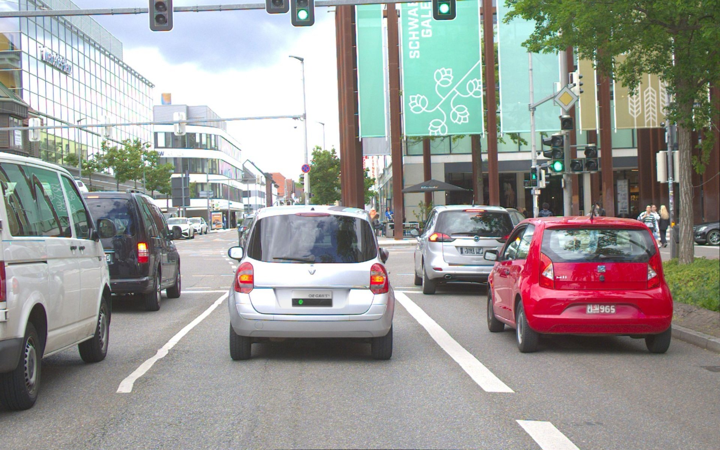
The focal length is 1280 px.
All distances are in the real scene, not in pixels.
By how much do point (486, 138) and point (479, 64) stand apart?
6.82m

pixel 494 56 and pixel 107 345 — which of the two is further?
pixel 494 56

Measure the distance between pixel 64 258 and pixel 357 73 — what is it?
47958 mm

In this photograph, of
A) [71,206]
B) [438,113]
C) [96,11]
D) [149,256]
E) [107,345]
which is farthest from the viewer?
[438,113]

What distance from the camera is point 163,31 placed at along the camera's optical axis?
27647mm

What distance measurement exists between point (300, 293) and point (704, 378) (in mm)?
3888

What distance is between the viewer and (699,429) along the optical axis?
29.7ft

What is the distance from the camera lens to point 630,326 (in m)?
13.1

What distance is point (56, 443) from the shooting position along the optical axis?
8.31m

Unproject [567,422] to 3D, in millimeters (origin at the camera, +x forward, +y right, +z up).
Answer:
(9333, 1522, -1454)

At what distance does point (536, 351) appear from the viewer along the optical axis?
13.5 metres

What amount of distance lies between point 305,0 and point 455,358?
1578cm

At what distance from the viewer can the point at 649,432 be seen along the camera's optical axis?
897 cm

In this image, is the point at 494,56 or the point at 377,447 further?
the point at 494,56

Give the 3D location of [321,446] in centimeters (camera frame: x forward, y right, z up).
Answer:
(824, -23, -144)

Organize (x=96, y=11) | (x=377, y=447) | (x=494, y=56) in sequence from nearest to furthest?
(x=377, y=447) < (x=96, y=11) < (x=494, y=56)

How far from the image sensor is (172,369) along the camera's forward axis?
12150 mm

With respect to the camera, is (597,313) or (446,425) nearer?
(446,425)

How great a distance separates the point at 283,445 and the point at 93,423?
5.50ft

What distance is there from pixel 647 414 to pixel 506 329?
624 centimetres

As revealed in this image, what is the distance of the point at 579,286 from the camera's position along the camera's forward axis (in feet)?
43.4

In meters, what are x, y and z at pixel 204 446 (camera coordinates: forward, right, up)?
(8.41, -1.00, -1.47)

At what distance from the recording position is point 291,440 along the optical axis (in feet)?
27.7
